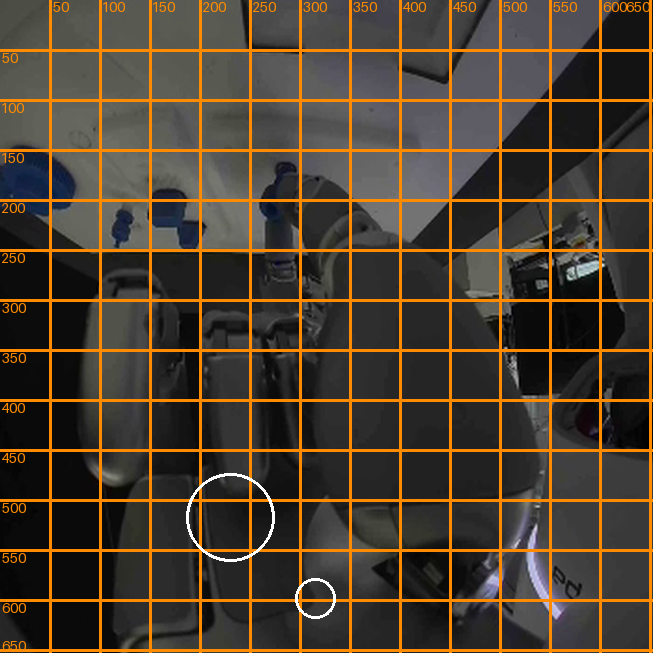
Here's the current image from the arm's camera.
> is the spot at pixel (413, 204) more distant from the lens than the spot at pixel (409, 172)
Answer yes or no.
yes
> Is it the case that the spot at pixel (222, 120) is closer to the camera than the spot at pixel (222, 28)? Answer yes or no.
no
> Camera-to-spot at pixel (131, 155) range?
About 10.1cm from the camera.
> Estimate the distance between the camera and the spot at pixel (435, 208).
That's 17.3cm.
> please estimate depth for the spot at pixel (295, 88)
It's about 8.7cm away.
